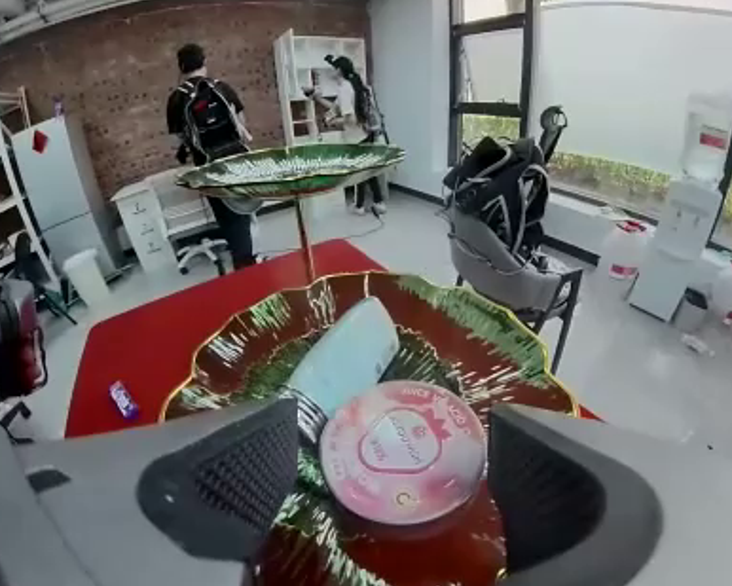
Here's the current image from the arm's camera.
> I want to know how far the pale blue packet at [346, 349] is from the camera. I need it in cm.
around 15 centimetres
> Is the point at [162, 162] at less than 100 centimetres from the camera? (yes/no)
no
> How far is the point at [501, 148] away from the pale blue packet at [346, 349], in cm?
around 67 centimetres
